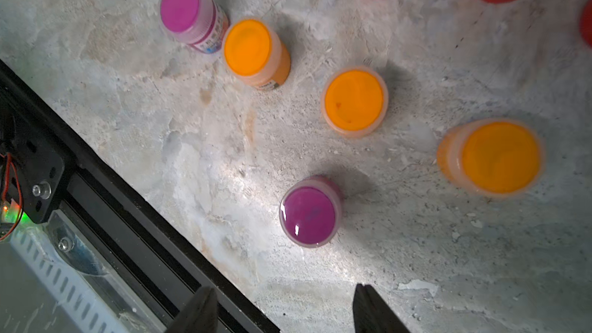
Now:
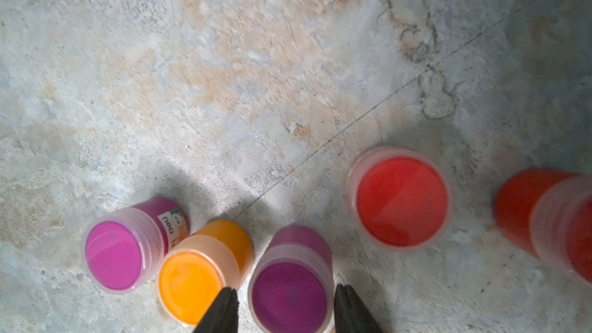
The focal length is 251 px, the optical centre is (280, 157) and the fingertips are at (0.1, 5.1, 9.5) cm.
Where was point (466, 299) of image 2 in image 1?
[443, 55]
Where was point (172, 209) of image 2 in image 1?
[219, 13]
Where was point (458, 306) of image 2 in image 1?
[437, 62]
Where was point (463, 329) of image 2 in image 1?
[440, 81]
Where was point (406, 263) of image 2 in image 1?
[395, 34]
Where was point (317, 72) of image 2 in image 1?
out of view
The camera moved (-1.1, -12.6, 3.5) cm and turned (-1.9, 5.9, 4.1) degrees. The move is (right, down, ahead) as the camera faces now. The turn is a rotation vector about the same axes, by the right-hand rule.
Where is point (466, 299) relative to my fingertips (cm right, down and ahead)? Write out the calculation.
Match in image 1: (443, 55)
Lens distortion: small
With the camera's turn undone = (443, 55) rotated by (1.9, -5.9, -4.1) degrees = (403, 41)
Disparity in y = 41 - 299 = -258 px
Pixels from centre = 41 - 157 = -116 px
Depth = (focal length * move down - pixels from centre * move ahead) / disparity = (251 * (-12.6) - (-116) * 3.5) / (-258) = (-3162.6 - (-406)) / (-258) = -2756.6 / (-258) = 10.7 cm
Right of the camera ≈ 8.0 cm
Down from the camera ≈ 5.7 cm
Offset = (right, down, depth) - fingertips = (8.0, 5.7, 10.7) - (0.1, 5.1, 9.5) = (7.9, 0.6, 1.2) cm
Between the fingers? no
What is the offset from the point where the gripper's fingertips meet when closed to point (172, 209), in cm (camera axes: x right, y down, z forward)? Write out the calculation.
Match in image 1: (219, 13)
Lens distortion: small
With the camera's turn undone = (219, 13) rotated by (1.9, -5.9, -4.1) degrees = (178, 3)
Disparity in y = 3 - 209 = -206 px
Pixels from centre = 3 - 157 = -154 px
Depth = (focal length * move down - pixels from centre * move ahead) / disparity = (251 * (-12.6) - (-154) * 3.5) / (-206) = (-3162.6 - (-539)) / (-206) = -2623.6 / (-206) = 12.7 cm
Right of the camera = (x - centre x) * depth / focal length = (172 - 280) * 12.7 / 251 = -5.5 cm
Down from the camera = (y - centre y) * depth / focal length = (209 - 157) * 12.7 / 251 = 2.6 cm
Offset = (right, down, depth) - fingertips = (-5.5, 2.6, 12.7) - (0.1, 5.1, 9.5) = (-5.6, -2.5, 3.2) cm
Between the fingers? no
